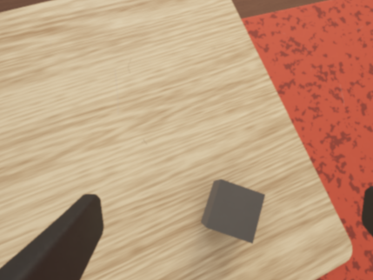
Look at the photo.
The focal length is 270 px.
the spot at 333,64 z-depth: 237 millimeters
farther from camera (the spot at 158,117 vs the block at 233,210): the spot at 158,117
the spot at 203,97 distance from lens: 224 millimeters
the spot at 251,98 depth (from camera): 226 millimeters
